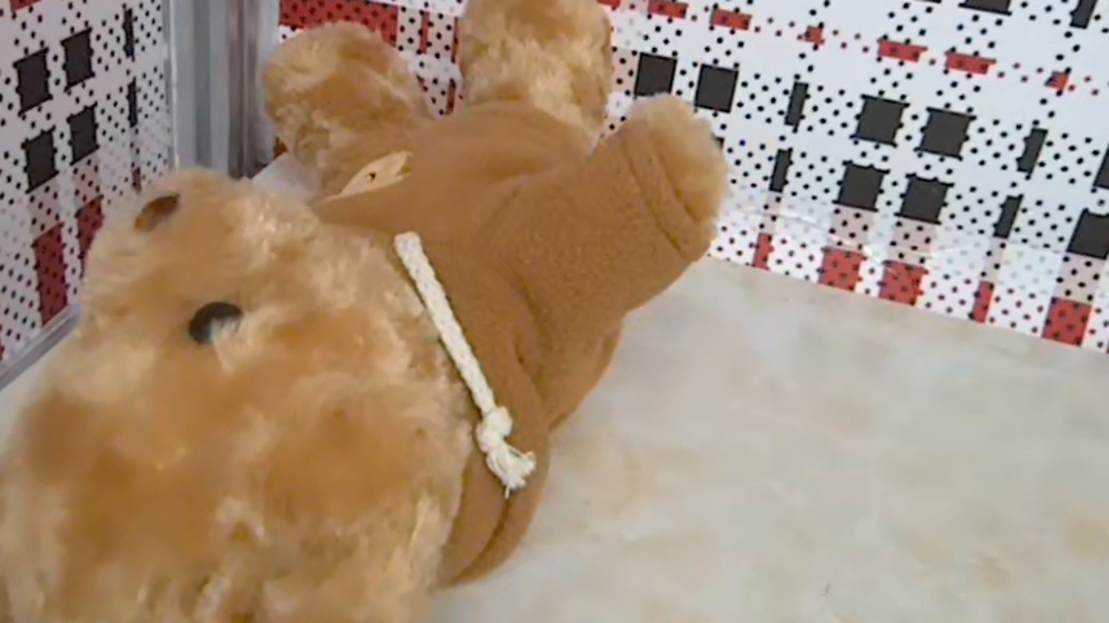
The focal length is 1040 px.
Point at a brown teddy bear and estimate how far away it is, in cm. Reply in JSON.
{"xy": [275, 451], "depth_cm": 22.7}
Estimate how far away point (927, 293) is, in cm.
53.9
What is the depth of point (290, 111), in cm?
43.9
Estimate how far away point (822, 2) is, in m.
0.49
